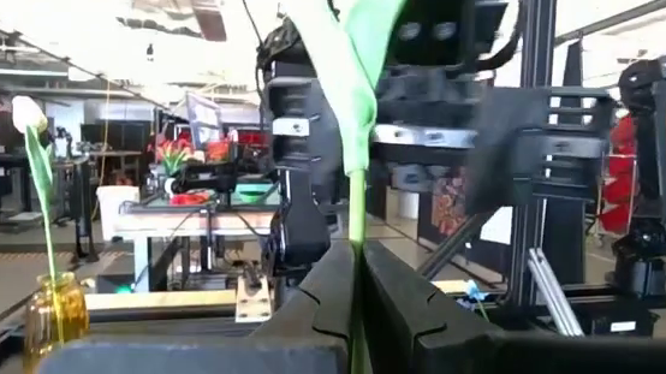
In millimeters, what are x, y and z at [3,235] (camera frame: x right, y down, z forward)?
(-3716, 541, 4239)

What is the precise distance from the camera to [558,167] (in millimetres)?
206

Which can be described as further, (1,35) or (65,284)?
(1,35)

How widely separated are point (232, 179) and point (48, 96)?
415.8 cm

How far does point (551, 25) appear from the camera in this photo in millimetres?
588

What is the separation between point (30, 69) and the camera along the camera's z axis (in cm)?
445.0

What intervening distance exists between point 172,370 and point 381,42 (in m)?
0.112

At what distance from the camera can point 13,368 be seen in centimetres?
42.9

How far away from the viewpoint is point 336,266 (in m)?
0.085

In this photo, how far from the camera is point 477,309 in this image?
60.3 cm

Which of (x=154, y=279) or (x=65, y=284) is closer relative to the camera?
(x=65, y=284)

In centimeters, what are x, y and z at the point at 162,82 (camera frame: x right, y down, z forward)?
(-198.0, -121.6, 448.5)

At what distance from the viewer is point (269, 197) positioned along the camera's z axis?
70.53 inches

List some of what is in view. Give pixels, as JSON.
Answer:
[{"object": "stem", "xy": [356, 190]}]

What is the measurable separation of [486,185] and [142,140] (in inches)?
198.94

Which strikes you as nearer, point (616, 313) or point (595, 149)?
point (595, 149)

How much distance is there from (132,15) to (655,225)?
16.204 ft

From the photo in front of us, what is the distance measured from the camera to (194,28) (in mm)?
4341
